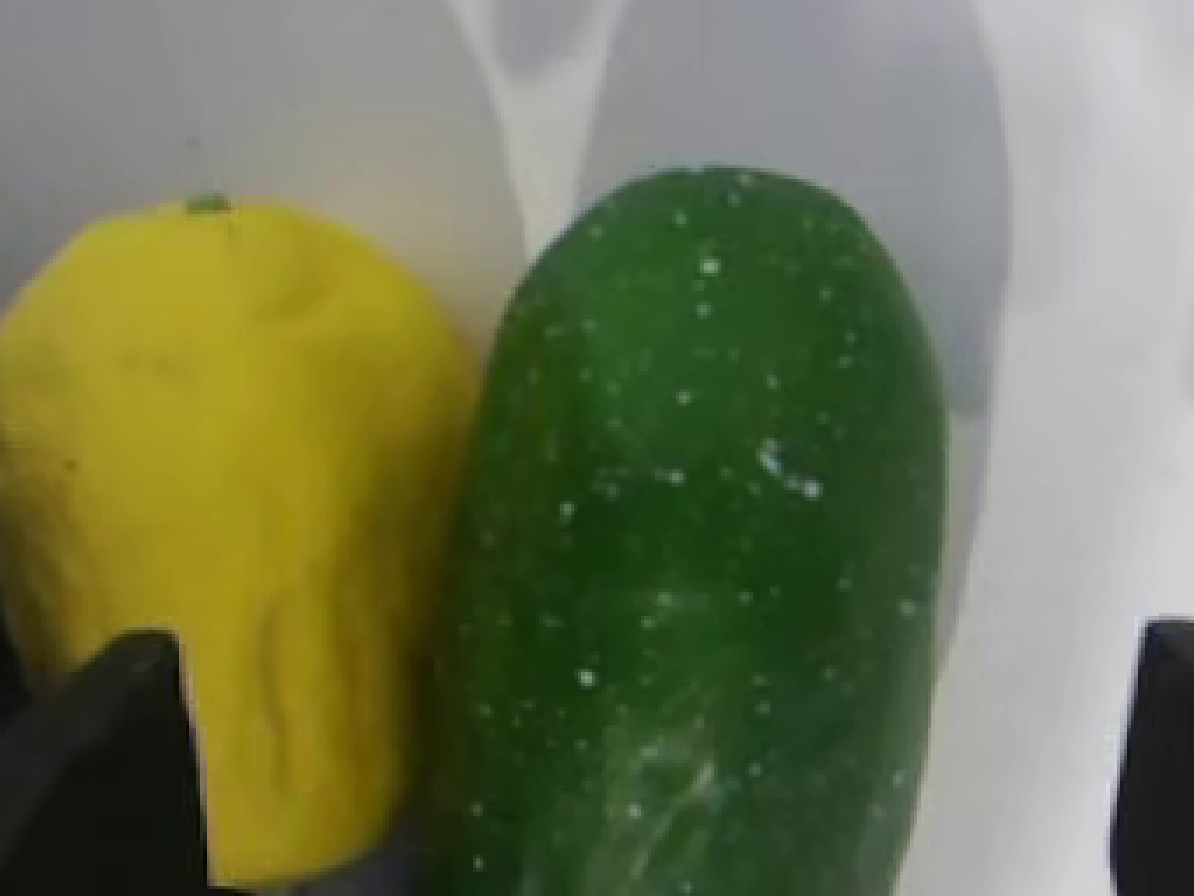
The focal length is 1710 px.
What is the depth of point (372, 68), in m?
0.177
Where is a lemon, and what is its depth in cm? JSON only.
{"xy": [222, 393], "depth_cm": 15.2}
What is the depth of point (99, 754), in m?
0.099
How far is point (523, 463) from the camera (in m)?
0.143
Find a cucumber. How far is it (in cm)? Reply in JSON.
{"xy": [691, 638], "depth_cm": 13.5}
